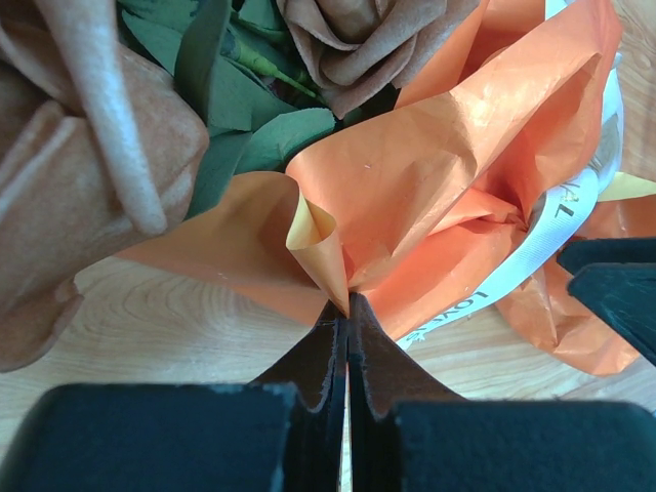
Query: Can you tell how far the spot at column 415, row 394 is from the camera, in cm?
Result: 7 centimeters
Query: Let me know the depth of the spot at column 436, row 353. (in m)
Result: 0.25 meters
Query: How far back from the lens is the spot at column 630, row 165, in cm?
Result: 39 centimeters
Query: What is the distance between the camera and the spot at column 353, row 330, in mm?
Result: 109 millimeters
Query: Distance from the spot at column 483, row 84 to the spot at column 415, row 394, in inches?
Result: 4 inches
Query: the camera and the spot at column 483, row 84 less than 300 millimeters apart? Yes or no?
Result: yes
